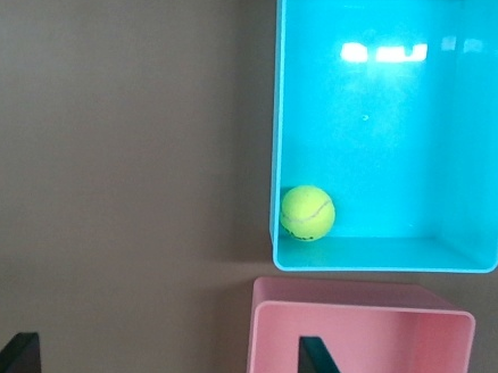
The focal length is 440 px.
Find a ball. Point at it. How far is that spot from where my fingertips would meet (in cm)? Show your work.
Where the fingertips would meet: at (172, 346), depth ≈ 16.4 cm
Ball: at (308, 213), depth ≈ 50.7 cm
Forward = object depth − fingertip depth = 50.7 − 16.4 = 34.3 cm
Right of the fingertips ≈ 13.4 cm
Down from the fingertips ≈ -2.8 cm
Total distance = √(forward² + right² + down²) = √(34.3² + 13.4² + (-2.8)²) = 36.9 cm
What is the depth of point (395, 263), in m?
0.475
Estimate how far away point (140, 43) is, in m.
0.528
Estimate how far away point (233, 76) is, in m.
0.533
